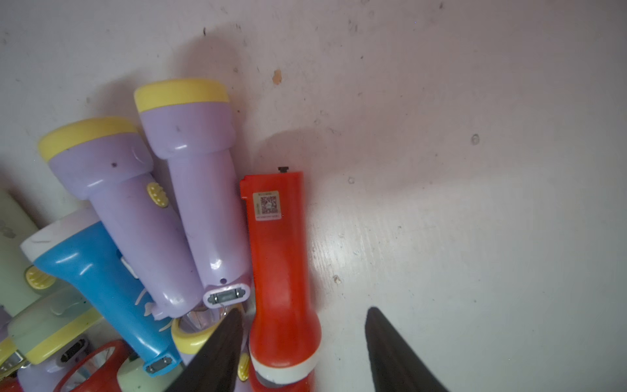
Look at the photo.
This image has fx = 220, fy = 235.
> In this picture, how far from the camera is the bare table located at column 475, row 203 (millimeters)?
144 mm
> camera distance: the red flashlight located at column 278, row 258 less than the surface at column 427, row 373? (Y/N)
N
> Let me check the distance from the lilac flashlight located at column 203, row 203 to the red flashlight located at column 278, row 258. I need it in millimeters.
51 mm
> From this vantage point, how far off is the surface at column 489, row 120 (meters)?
0.132 m
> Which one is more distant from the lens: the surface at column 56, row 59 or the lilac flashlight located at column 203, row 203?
the surface at column 56, row 59
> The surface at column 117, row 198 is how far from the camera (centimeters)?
12.6 cm
